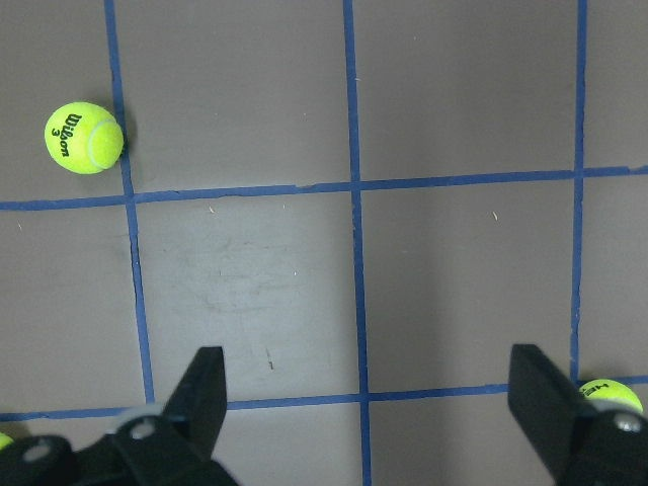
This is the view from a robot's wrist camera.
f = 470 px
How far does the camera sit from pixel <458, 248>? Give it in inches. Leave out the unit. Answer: 20.1
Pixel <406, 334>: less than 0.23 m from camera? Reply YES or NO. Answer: NO
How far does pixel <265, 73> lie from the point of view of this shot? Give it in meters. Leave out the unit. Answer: 0.491
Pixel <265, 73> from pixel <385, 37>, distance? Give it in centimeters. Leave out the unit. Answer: 13.1
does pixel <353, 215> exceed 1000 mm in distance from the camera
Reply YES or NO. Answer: NO
